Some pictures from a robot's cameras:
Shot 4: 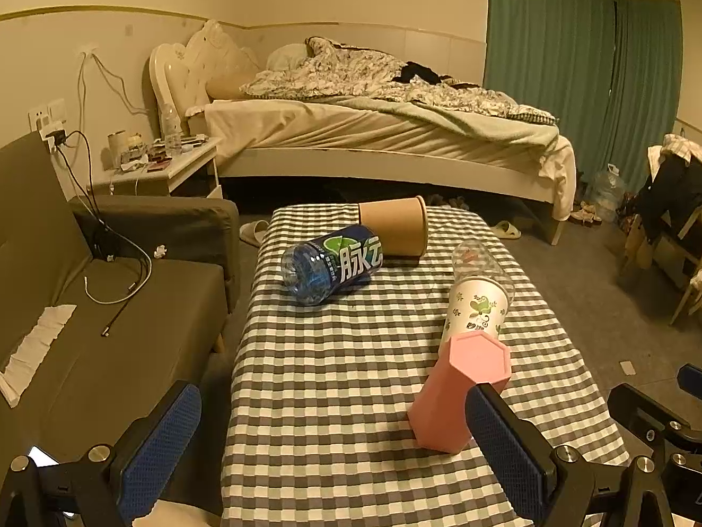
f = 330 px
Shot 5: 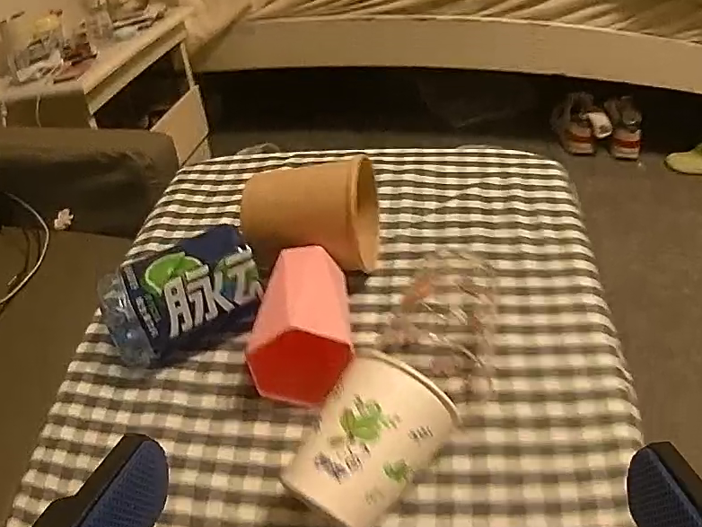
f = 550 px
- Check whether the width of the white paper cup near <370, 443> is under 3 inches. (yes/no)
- Yes
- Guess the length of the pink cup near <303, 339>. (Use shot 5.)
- I'd say 4.0 inches.
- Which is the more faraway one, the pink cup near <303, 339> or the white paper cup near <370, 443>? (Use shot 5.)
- Looks like the pink cup.
